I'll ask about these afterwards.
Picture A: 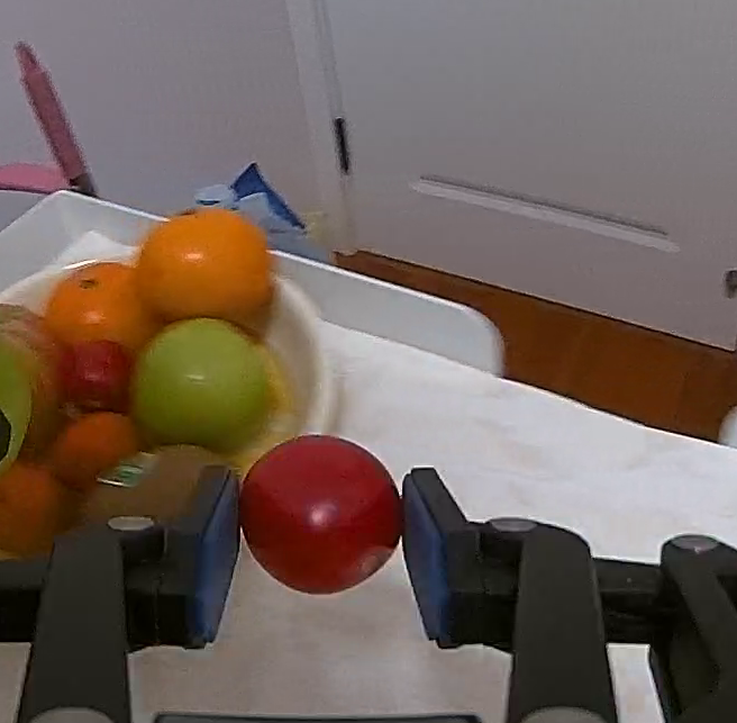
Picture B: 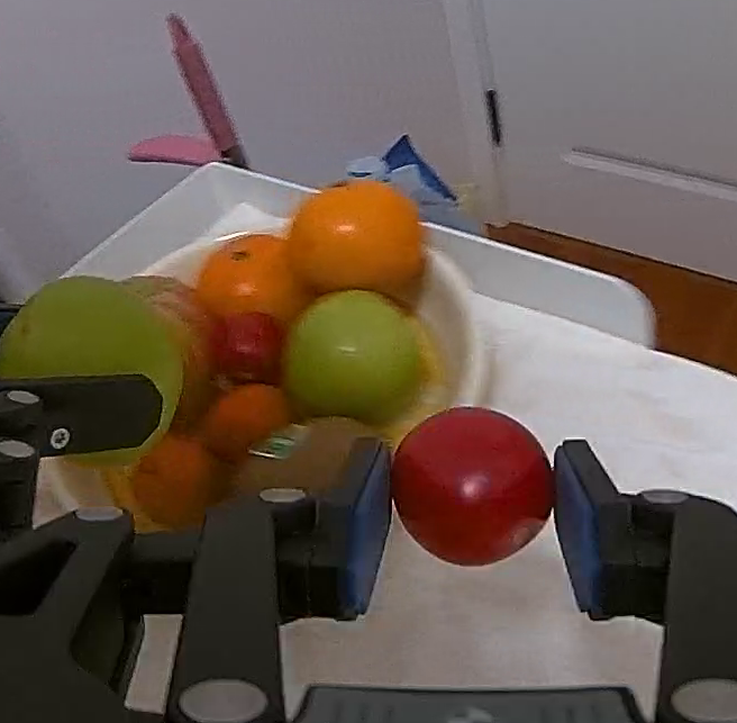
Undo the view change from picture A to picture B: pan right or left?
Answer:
Right
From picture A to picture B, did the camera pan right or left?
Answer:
Left
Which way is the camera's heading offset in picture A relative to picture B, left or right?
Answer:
Right
